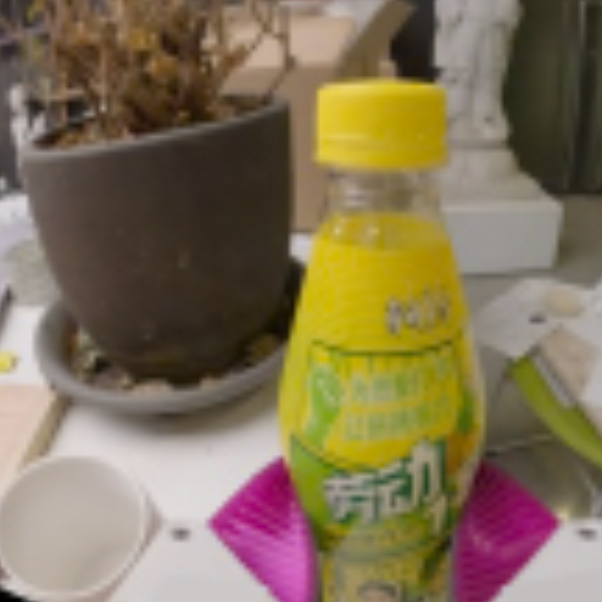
| point <25, 431> range from camera (millimetres) | 324 |
| sensor-to-point <599, 225> distance (millimetres) | 2423 |
| point <264, 370> camera range (millimetres) | 351 |
| point <36, 448> observed depth (millimetres) | 319 |
| deeper object, point <454, 448> vs point <498, 64> | point <498, 64> |
| direct distance point <264, 370>–point <498, 64> (millimetres) | 2006 |
| point <454, 448> → point <36, 448> length (millimetres) | 331 |
| point <454, 225> ↔ point <25, 431> distance (millimetres) | 1842 |
